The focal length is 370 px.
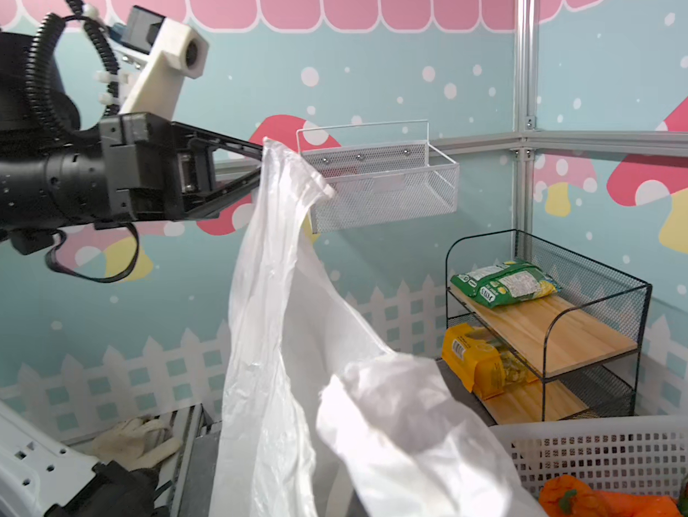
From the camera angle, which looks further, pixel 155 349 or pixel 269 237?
pixel 155 349

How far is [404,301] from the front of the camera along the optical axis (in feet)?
2.705

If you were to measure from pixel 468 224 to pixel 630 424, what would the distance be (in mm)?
463

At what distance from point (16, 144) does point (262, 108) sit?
1.359ft

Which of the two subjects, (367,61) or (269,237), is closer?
(269,237)

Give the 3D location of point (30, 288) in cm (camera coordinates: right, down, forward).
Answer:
(-48.8, 4.0, 68.2)

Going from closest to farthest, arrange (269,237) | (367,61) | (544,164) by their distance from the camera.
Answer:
(269,237) → (367,61) → (544,164)

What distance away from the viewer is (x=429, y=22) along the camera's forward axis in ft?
2.191

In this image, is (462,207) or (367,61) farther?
(462,207)

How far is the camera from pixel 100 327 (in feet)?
2.357

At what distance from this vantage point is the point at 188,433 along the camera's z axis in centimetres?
72.1

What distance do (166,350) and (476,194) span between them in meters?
0.676

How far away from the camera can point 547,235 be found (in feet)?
2.505

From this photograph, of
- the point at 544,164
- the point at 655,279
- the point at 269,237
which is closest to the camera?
the point at 269,237

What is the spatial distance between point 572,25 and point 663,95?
0.738 feet

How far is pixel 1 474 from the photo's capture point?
16.74 inches

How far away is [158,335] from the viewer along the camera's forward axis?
2.432 feet

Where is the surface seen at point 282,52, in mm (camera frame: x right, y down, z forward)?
(-103, -334, 643)

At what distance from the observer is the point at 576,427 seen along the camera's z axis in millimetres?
447

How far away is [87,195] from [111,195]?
0.040 m

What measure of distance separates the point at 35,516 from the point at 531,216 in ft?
2.861

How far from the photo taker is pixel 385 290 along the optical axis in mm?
809

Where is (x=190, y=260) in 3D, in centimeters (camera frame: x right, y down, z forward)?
(-26.3, -0.1, 71.2)
